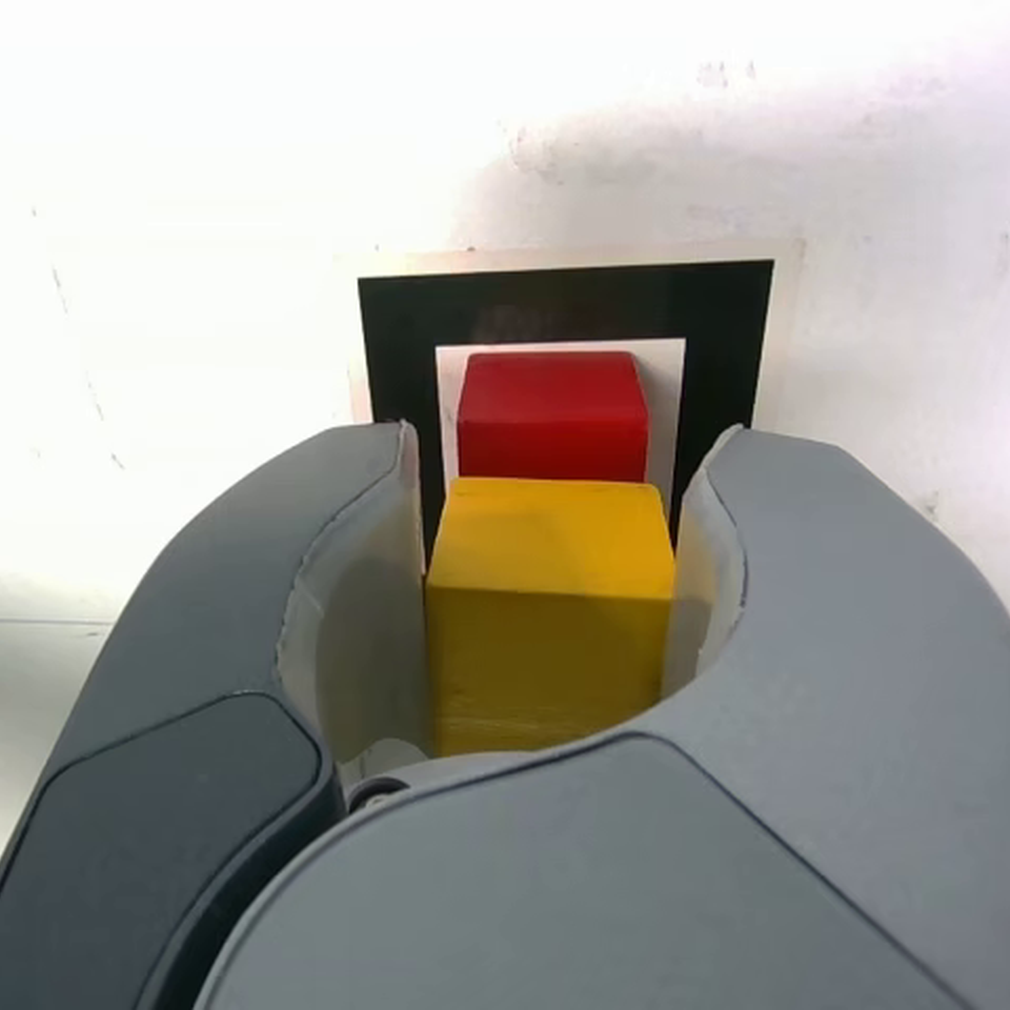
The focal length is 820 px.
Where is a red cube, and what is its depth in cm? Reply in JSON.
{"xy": [546, 415], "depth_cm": 17.6}
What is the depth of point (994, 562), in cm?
21.9
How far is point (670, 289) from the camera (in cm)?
19.4
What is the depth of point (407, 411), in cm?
21.8
